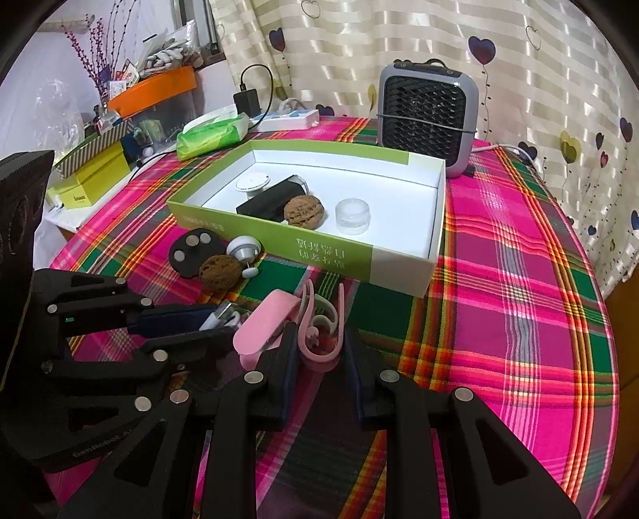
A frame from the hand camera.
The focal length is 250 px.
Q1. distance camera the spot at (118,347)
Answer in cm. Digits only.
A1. 13.8

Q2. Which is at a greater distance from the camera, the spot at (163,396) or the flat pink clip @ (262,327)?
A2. flat pink clip @ (262,327)

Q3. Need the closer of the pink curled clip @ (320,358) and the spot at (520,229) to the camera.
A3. pink curled clip @ (320,358)

